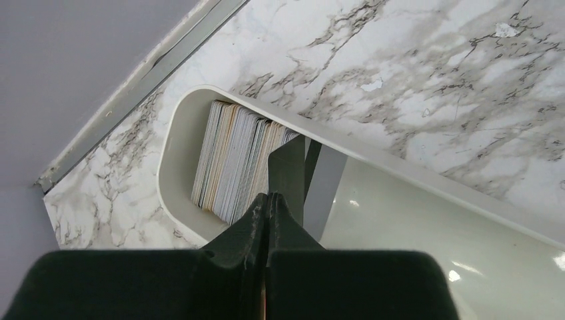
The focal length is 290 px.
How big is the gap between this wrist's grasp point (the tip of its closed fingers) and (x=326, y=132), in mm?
81

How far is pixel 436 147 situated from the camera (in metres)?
0.203

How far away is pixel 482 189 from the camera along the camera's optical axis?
0.192 metres

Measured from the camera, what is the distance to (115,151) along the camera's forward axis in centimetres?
36.4

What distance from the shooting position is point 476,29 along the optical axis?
0.188 metres

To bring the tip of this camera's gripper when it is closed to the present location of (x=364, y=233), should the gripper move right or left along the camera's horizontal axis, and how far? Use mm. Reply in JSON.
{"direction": "right", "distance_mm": 70}

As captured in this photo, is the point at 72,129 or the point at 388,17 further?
the point at 72,129

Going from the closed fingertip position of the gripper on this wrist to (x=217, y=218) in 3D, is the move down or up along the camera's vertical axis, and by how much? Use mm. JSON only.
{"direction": "down", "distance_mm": 24}

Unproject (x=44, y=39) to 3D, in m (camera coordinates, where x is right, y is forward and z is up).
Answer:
(-0.205, 0.242, 0.105)

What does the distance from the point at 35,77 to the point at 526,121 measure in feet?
1.334

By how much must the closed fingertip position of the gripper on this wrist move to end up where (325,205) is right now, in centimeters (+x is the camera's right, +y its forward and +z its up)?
(4.0, 9.0, -1.5)

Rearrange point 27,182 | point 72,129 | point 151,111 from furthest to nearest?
point 27,182 > point 72,129 > point 151,111

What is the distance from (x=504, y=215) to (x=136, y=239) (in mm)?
372

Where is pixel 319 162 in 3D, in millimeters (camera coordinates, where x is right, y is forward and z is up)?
(28, 238, 1)

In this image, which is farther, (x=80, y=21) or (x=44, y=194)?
(x=44, y=194)

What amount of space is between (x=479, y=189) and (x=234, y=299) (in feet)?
0.651

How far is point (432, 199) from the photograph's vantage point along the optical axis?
0.671ft

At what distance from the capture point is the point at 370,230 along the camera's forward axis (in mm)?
225

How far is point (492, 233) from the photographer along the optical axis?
0.190m

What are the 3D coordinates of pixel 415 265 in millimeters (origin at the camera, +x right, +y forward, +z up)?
(15, 33, -12)

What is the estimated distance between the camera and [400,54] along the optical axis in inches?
8.24

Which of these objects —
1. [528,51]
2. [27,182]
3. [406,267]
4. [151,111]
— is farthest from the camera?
[27,182]

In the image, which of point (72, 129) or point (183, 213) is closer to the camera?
point (183, 213)

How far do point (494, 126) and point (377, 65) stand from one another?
8.9 cm

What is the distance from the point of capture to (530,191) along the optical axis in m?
0.181

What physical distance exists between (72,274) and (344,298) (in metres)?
0.030

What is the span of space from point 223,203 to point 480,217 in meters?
0.181
